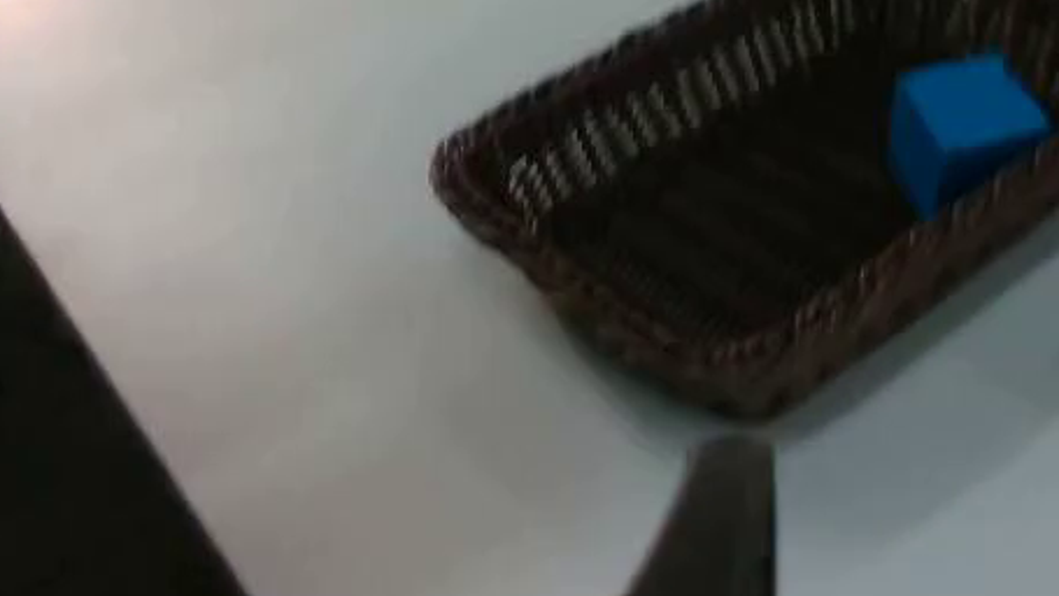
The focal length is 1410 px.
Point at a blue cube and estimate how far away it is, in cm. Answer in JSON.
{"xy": [967, 129], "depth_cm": 57.9}
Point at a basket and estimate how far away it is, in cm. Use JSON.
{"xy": [678, 369], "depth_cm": 48.6}
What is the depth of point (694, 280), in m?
0.595
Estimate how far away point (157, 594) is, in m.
1.356
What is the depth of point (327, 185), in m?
0.664
